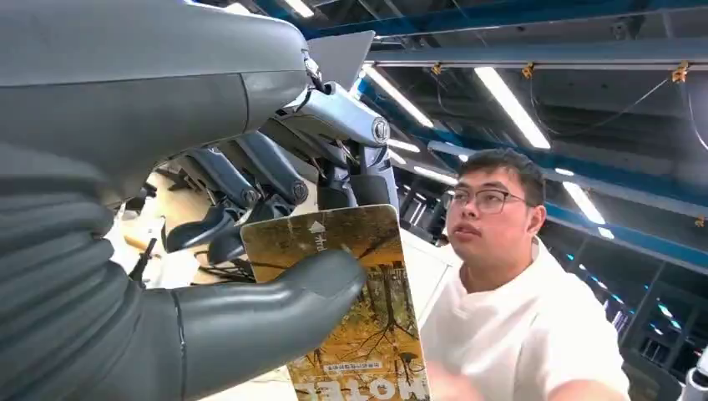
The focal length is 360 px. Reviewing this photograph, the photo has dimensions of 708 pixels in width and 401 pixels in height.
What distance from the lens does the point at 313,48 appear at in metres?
0.70

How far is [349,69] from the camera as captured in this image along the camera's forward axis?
1.981 feet
